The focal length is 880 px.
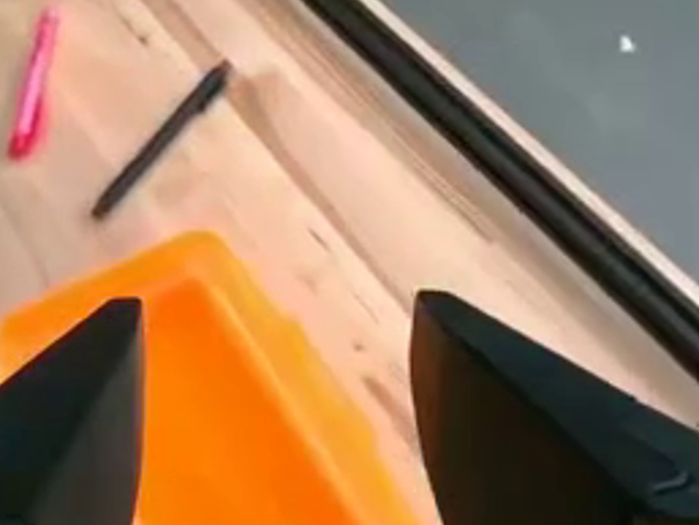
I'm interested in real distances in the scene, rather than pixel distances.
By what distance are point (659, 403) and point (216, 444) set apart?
0.216 meters

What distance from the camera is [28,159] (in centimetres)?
51.8

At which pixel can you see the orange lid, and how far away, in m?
[254,409], 0.440 m

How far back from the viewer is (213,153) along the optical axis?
0.531 metres

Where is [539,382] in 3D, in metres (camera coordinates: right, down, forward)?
(0.016, 0.010, 0.083)

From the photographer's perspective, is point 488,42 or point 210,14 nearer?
point 210,14

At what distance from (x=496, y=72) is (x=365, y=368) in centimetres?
146.4

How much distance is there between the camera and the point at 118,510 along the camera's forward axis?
0.085 meters

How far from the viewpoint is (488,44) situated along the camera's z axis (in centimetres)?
186.8

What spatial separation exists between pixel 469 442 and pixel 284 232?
1.374ft

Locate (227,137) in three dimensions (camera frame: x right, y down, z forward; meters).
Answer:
(-0.076, -0.078, 0.541)

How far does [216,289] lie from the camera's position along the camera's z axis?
0.466 m

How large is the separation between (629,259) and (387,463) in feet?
0.567

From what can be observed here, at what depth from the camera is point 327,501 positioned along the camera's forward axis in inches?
16.49

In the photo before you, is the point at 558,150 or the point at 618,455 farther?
the point at 558,150

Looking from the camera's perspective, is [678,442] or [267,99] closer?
[678,442]

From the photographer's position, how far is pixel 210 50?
581 millimetres

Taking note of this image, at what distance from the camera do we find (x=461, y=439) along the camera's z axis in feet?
0.300
